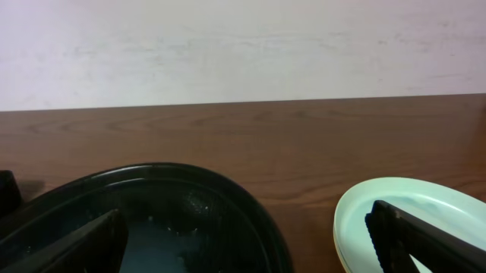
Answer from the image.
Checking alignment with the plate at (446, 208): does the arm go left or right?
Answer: Right.
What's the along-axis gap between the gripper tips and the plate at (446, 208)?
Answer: Around 0.155 m.
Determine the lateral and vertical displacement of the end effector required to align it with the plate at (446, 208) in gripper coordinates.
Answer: 0.240 m to the right / 0.125 m down.
